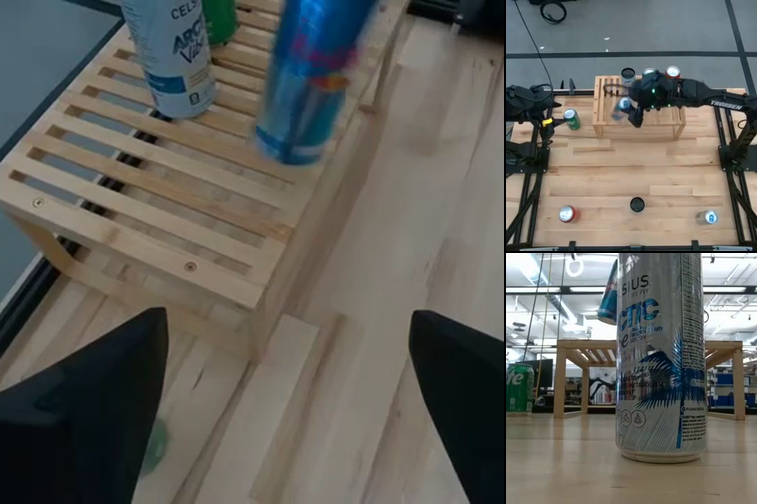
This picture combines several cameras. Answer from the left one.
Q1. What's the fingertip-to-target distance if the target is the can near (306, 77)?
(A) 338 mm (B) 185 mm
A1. (B)

